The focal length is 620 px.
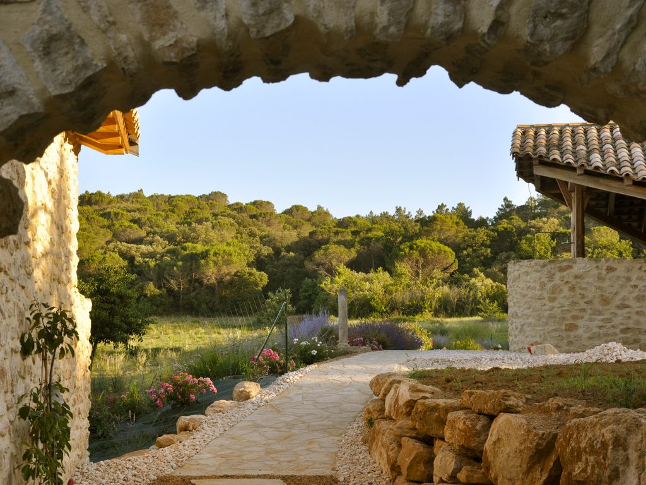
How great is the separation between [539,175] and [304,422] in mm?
6040

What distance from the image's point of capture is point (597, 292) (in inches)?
384

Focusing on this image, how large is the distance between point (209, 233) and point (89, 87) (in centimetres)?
2457

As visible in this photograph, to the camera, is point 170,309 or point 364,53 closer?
point 364,53

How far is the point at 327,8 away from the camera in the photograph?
71.2 inches

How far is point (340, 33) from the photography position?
184 centimetres

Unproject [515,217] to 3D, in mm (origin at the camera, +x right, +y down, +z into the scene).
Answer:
(7943, -1027, 25406)

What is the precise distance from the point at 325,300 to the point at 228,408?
13.7 meters

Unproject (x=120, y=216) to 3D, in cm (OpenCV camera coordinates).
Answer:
(-873, -113, 2653)

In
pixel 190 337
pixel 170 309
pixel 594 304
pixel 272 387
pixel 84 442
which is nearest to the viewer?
pixel 84 442

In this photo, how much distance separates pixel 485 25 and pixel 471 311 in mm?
18411

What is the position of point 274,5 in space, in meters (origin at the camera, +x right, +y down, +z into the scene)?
(-0.14, -0.68, 1.78)

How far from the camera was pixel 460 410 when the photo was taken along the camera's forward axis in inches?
146

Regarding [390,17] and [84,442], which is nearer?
[390,17]

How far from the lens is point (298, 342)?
37.7ft

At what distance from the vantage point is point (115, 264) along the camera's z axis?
19.9 m

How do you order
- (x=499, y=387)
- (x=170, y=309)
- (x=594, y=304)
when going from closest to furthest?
(x=499, y=387) < (x=594, y=304) < (x=170, y=309)

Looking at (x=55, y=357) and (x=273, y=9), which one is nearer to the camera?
(x=273, y=9)

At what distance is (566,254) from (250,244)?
41.0 ft

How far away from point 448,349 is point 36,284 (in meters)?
10.0

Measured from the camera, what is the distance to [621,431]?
6.87 feet

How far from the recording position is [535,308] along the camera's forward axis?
1017cm

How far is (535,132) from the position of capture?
1085 cm
